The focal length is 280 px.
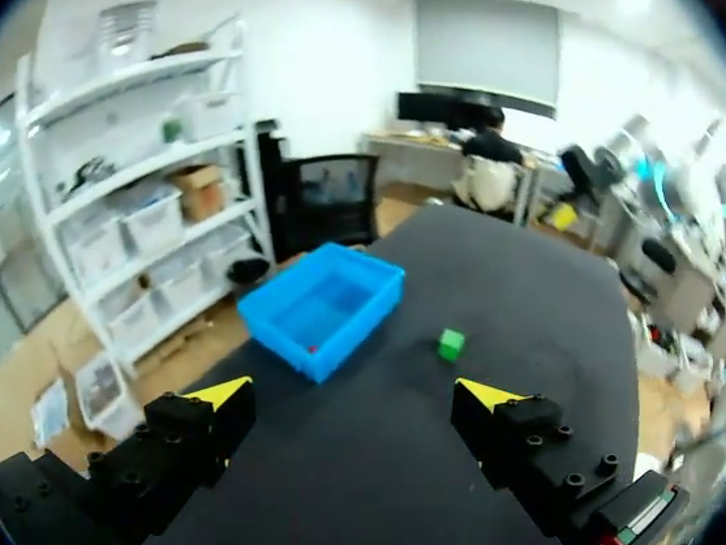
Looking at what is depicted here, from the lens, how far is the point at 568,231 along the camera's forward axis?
2.508m

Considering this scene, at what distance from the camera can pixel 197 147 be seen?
105.2cm

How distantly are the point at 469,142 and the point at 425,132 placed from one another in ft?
3.533

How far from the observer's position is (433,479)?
242 millimetres

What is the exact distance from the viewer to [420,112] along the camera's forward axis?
2.843m

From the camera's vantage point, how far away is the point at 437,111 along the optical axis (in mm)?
2742

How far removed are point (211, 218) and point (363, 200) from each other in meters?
0.786

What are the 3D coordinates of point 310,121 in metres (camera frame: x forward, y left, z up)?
(2.123, 0.444, 1.322)

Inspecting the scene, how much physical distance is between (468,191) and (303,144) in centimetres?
142.6

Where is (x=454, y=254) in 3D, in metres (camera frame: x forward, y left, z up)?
(0.640, -0.221, 0.043)

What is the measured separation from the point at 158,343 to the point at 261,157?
52.73 inches

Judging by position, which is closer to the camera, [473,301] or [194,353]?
[473,301]

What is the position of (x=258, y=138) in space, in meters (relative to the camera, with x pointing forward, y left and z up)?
(1.612, 0.696, 0.911)

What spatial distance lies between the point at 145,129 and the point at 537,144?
3.633m

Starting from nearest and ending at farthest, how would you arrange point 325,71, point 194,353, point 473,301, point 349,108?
point 473,301, point 194,353, point 325,71, point 349,108

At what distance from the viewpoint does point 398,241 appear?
0.693 m

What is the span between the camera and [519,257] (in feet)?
2.107

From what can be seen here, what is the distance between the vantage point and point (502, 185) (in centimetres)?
184.1

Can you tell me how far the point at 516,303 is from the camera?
494 millimetres

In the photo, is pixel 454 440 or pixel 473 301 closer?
pixel 454 440

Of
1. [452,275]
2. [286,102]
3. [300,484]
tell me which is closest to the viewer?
[300,484]

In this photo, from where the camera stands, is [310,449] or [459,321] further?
[459,321]

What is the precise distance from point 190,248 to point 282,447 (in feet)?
4.966
